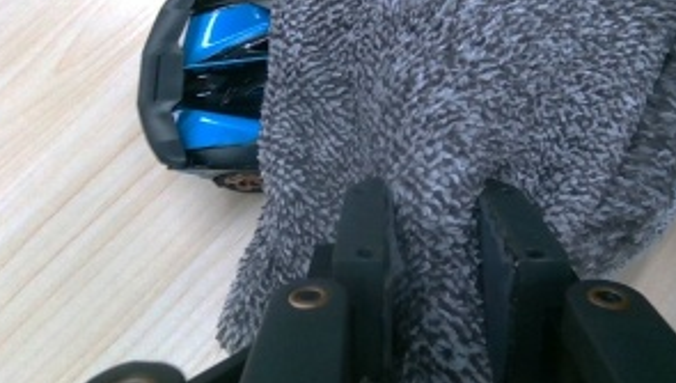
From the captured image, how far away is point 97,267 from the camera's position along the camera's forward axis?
7.32 inches

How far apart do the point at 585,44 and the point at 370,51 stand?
0.046m

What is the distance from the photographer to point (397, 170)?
0.098 m

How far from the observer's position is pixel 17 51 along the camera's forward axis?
22.2 centimetres

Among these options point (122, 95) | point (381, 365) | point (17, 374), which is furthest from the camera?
point (122, 95)

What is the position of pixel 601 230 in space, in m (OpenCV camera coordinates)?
(0.052, 0.008, 0.093)

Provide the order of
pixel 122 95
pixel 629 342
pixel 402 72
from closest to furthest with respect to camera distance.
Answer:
1. pixel 629 342
2. pixel 402 72
3. pixel 122 95

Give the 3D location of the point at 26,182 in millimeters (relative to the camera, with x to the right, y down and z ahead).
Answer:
(-119, -4, 201)

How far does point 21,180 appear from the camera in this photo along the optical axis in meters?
0.202

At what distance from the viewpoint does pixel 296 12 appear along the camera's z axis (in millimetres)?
125

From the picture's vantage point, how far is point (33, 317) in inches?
7.25

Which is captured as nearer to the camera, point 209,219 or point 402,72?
point 402,72

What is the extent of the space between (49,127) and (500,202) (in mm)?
189

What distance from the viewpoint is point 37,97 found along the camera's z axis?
0.213 m

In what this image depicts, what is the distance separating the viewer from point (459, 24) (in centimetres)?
10.0

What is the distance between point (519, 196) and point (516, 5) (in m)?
0.039

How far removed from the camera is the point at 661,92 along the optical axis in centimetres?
9.7

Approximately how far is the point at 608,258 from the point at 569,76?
3.7 cm

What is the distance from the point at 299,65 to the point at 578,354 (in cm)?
9.0

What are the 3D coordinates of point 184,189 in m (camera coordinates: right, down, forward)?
(-0.056, -0.001, 0.190)

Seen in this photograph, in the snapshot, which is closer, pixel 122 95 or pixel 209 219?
pixel 209 219

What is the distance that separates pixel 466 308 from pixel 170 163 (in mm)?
105

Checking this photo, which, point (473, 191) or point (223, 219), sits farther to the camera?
point (223, 219)
